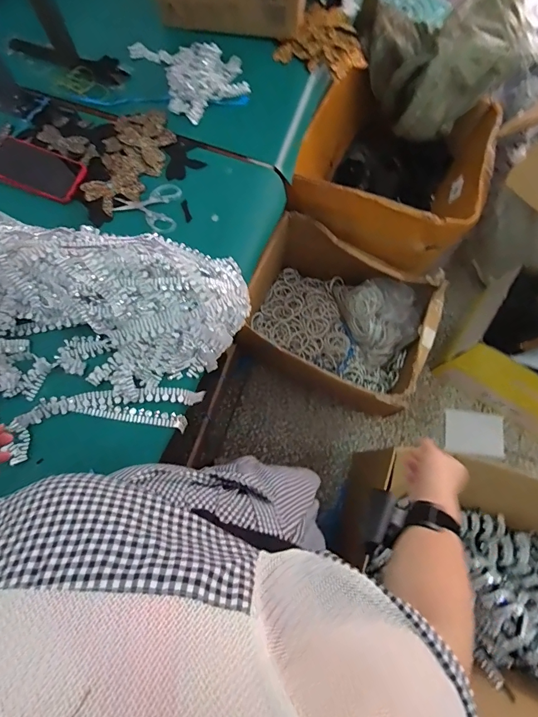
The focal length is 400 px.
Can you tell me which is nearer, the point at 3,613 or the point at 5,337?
the point at 3,613

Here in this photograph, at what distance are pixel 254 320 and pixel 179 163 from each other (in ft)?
2.149

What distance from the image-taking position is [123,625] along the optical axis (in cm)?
18.2

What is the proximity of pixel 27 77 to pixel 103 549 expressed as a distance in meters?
0.988

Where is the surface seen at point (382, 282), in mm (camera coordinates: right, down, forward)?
(352, -238, 1252)

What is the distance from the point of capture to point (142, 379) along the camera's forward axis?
605 mm

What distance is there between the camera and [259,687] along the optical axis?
167 millimetres

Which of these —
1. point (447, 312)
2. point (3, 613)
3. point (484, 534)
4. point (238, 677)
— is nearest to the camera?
point (238, 677)

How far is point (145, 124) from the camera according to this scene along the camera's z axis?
73.1 cm

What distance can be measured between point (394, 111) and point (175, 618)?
4.615ft

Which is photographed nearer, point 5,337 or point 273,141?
point 5,337

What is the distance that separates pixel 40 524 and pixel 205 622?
0.383 ft

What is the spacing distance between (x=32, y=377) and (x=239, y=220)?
1.405 ft

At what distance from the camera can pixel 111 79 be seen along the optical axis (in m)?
0.778

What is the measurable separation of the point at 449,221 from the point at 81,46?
1065 millimetres

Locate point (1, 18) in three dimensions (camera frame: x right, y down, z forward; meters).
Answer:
(-0.592, -0.755, 0.870)

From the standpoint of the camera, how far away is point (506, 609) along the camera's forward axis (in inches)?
35.71

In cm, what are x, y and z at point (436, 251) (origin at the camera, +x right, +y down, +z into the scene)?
(48.1, -30.9, 115.4)

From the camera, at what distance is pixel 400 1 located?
1322mm

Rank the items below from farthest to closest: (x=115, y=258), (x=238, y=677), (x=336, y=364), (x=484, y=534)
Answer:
(x=336, y=364), (x=484, y=534), (x=115, y=258), (x=238, y=677)

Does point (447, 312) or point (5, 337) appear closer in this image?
point (5, 337)

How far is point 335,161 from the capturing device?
1.309 m

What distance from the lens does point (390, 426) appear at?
4.313 ft
